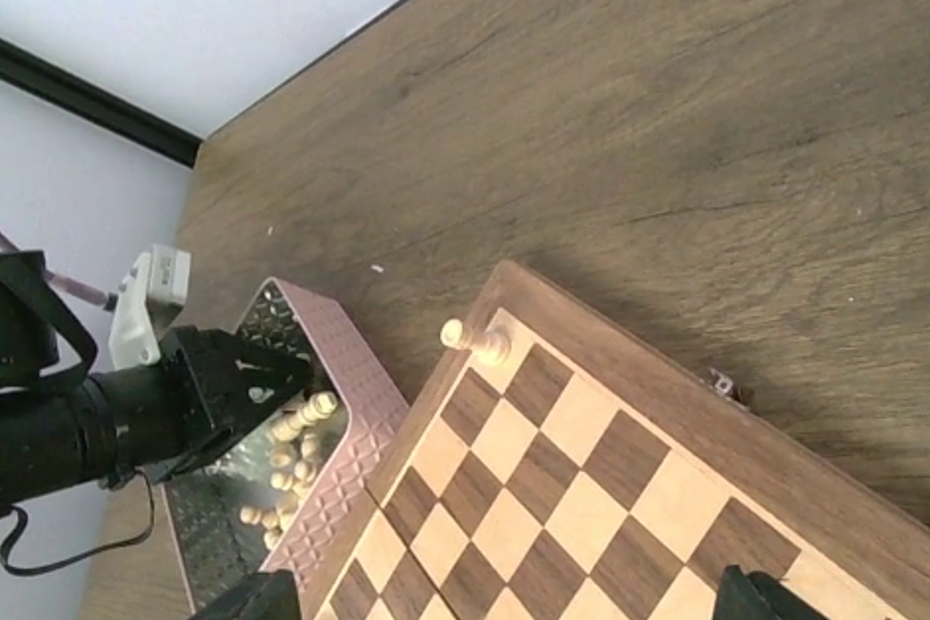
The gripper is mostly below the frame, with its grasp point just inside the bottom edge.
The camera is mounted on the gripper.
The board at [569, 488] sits 23 cm from the gripper's fingertips.
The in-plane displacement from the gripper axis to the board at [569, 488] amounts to 3 cm right and 12 cm down.
